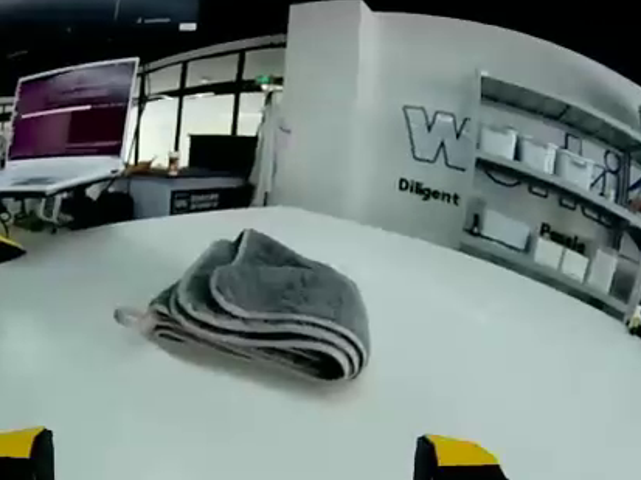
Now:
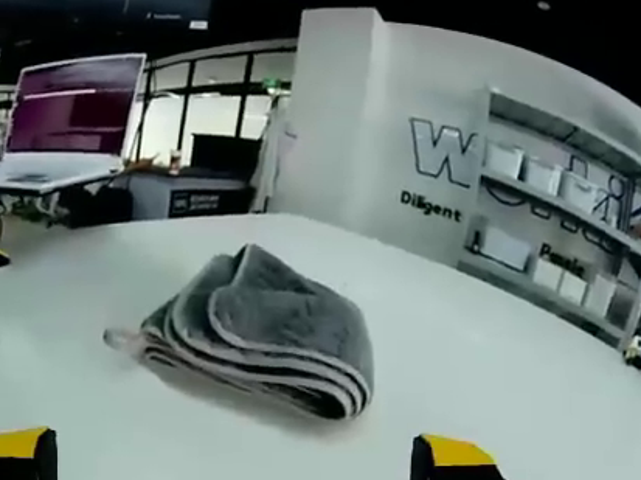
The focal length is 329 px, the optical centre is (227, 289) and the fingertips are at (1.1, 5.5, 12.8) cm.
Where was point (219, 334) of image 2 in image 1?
[222, 306]
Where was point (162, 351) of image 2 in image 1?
[170, 328]
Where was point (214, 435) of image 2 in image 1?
[221, 399]
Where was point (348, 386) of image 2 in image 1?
[344, 346]
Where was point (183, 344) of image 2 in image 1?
[189, 317]
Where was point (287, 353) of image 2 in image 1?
[286, 319]
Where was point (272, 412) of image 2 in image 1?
[274, 377]
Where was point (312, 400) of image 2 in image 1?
[312, 363]
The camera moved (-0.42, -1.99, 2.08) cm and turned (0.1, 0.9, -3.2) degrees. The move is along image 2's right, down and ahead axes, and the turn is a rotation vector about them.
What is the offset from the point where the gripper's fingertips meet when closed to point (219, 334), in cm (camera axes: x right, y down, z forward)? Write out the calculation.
Match in image 1: (222, 306)
Lens distortion: small
Without the rotation = (222, 306) rotated by (-0.1, -0.9, 3.2) degrees = (216, 306)
Disparity in y = 306 - 334 = -28 px
Pixels from centre = 306 - 289 = 17 px
Depth = (focal length × move down - pixels from centre × move ahead) / disparity = (329 × (-1.99) - 17 × 2.08) / (-28) = (-654.71 - 35.36) / (-28) = -690.07 / (-28) = 24.6 cm
Right of the camera = (x - centre x) × depth / focal length = (219 - 227) × 24.6 / 329 = -0.6 cm
Down from the camera = (y - centre y) × depth / focal length = (334 - 289) × 24.6 / 329 = 3.4 cm
From the fingertips = (right, down, depth) - fingertips = (-0.6, 3.4, 24.6) - (1.1, 5.5, 12.8) = (-1.7, -2.1, 11.8) cm
Between the fingers? no
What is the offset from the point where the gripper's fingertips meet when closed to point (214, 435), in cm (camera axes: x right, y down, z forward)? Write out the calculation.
Match in image 1: (221, 399)
Lens distortion: too large to triangulate
Estimated depth ≈ 21.1 cm
Right of the camera ≈ -0.9 cm
Down from the camera ≈ 10.1 cm
From the fingertips = (right, down, depth) - fingertips = (-0.9, 10.1, 21.1) - (1.1, 5.5, 12.8) = (-2.0, 4.6, 8.3) cm
Between the fingers? no
